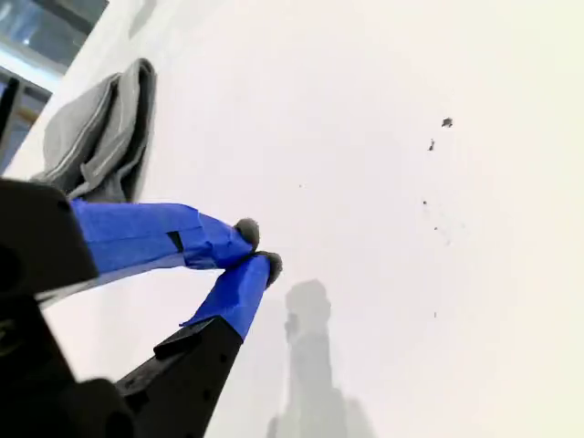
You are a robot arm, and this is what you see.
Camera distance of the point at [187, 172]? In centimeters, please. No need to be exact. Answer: approx. 28cm
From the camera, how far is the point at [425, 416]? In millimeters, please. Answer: approx. 115mm
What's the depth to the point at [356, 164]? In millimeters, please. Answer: approx. 168mm
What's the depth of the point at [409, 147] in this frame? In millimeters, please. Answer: approx. 152mm
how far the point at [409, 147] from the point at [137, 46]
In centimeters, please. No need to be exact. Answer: approx. 46cm
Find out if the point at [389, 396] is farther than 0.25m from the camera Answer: no
